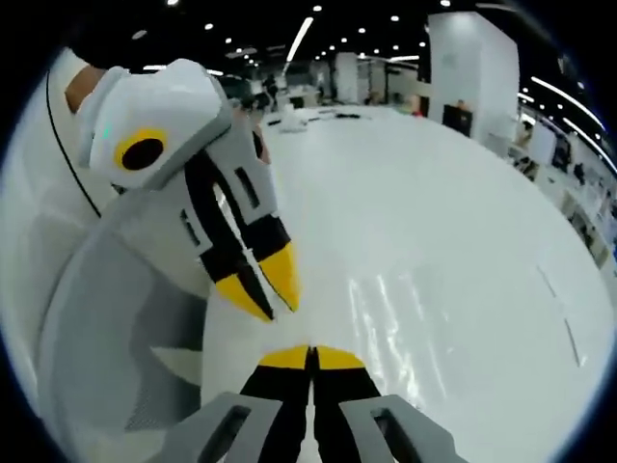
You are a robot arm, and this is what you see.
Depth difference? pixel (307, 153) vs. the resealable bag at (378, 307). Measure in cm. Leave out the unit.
33.3

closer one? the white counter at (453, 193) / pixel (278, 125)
white counter at (453, 193)

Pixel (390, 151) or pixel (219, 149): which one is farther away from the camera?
pixel (390, 151)

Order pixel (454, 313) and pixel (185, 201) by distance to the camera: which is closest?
pixel (185, 201)

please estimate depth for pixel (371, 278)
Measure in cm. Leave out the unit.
24.2

